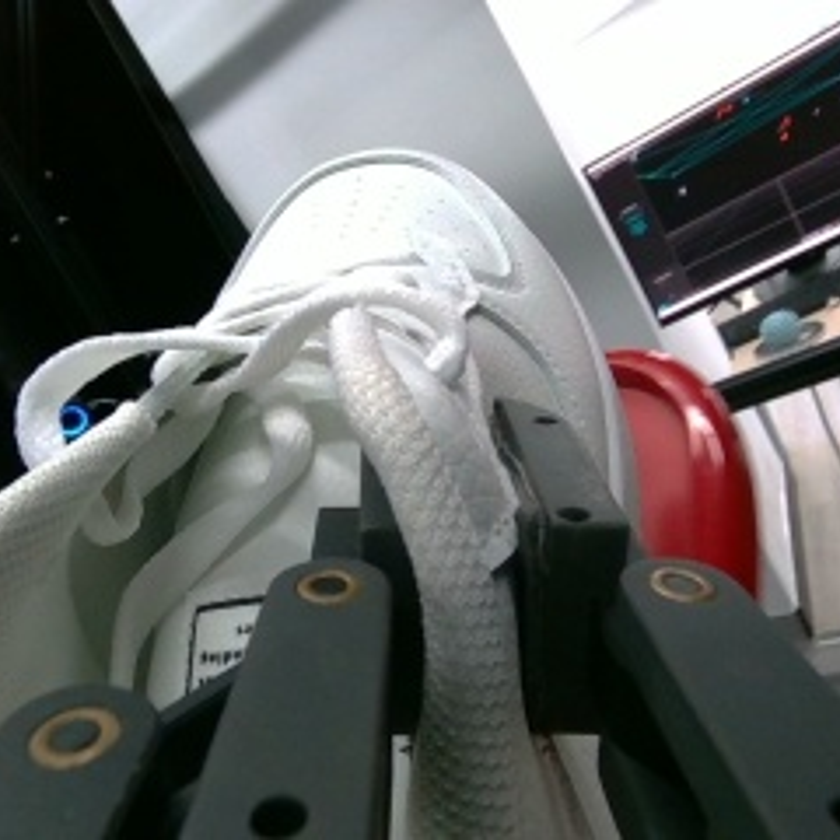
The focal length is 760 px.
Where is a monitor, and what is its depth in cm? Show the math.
Position in the image: (831, 141)
Opposite edges: (747, 80), (828, 242)
Span in the image = √((828 - 747)² + (242 - 80)²) = 181 px
True span ≈ 34.5 cm
Depth = focal length · true span / span in the image = 760 · 34.5 / 181 = 144.9 cm
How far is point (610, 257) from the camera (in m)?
1.571
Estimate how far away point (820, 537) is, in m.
2.009
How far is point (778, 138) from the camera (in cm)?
141.4
